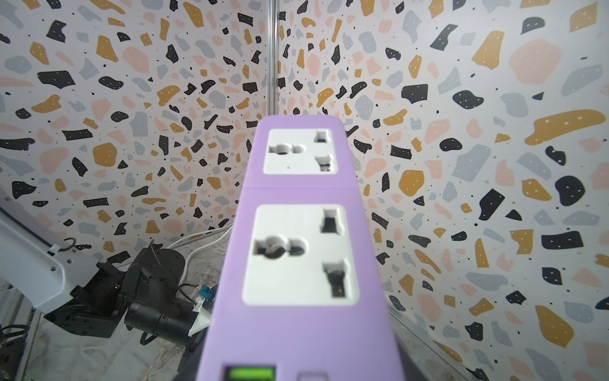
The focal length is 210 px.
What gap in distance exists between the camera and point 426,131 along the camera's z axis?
1.520ft

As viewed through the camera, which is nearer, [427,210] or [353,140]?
[427,210]

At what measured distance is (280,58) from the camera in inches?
30.73

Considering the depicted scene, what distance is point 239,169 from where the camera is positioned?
2.883 feet

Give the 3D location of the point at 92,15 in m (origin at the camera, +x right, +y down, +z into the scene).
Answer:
(-0.506, -0.394, 0.516)

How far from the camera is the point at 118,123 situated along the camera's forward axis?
1.996ft

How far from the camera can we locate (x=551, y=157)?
1.090 ft

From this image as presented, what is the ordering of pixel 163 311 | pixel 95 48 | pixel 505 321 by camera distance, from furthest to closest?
1. pixel 95 48
2. pixel 505 321
3. pixel 163 311

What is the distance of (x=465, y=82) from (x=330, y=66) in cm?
34.9

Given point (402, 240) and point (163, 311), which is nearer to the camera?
point (163, 311)

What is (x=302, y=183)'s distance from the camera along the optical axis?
0.083 meters

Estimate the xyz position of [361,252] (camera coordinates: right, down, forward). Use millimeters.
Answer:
(19, 18, 66)

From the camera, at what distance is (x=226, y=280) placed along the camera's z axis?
60 mm

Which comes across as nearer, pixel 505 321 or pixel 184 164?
pixel 505 321

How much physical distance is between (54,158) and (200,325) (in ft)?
1.952

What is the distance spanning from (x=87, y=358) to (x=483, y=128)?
2.891 ft

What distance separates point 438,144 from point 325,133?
449 millimetres

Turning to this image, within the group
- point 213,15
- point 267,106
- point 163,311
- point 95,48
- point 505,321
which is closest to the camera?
point 163,311

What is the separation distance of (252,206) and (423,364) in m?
0.599

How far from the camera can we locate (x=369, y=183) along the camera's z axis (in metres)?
0.598

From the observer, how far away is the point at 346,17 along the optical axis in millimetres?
557

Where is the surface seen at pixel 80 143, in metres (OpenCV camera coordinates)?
(-0.593, -0.116, 0.572)
